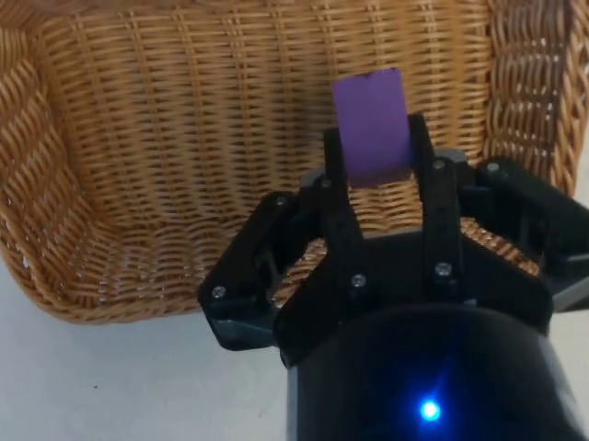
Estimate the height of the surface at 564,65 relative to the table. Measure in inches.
1.7 inches

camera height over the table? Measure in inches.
11.6 inches

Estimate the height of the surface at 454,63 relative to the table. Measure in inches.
0.0 inches

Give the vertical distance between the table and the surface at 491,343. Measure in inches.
8.6 inches

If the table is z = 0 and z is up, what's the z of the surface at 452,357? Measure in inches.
8.8 inches

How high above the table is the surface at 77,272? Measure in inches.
1.6 inches

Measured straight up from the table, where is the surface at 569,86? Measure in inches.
1.9 inches

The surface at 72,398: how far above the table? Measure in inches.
0.0 inches

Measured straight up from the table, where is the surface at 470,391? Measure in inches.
9.1 inches

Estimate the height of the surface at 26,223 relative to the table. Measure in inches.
1.9 inches

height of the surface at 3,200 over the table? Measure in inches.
2.2 inches

